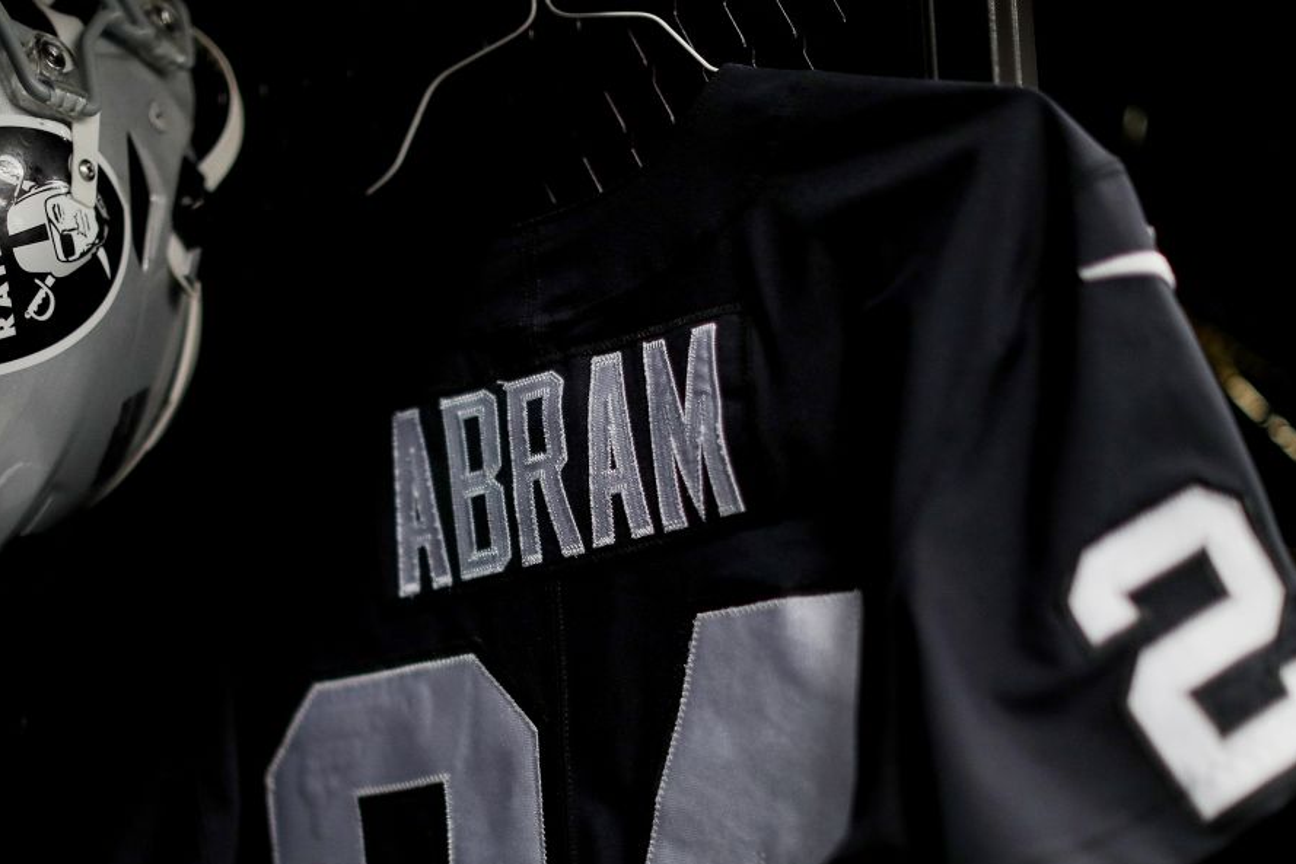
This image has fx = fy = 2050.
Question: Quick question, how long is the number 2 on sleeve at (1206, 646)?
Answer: 9.7 cm

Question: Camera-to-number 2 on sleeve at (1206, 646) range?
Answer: 67.0 cm

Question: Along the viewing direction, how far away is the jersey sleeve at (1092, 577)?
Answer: 68.1 cm

